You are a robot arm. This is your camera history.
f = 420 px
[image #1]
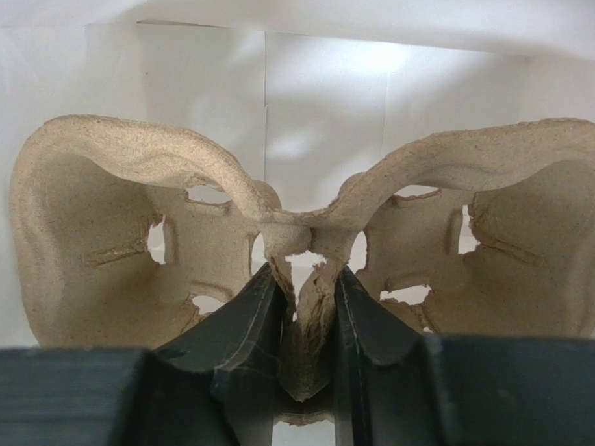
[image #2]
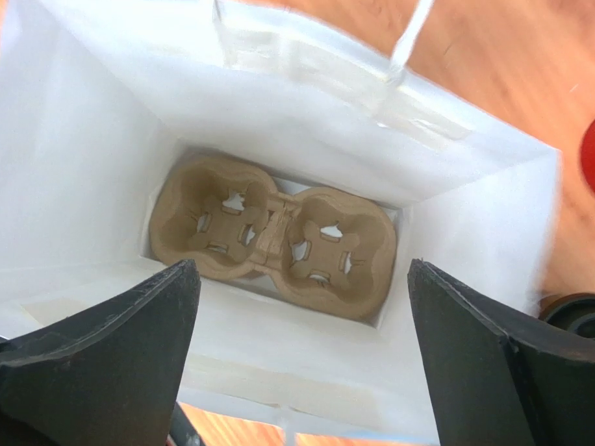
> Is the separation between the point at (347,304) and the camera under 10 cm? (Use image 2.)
No.
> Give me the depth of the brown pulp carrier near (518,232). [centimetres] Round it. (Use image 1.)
15 cm.
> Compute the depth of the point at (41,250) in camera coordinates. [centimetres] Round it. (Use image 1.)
14 cm.
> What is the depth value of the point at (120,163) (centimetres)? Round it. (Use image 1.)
12 cm.
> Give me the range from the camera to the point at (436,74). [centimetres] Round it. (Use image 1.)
22 cm.
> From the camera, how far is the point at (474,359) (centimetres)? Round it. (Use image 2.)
9 cm.
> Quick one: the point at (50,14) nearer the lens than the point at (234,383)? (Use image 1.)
No.
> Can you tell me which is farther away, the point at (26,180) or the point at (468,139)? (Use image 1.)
The point at (26,180).
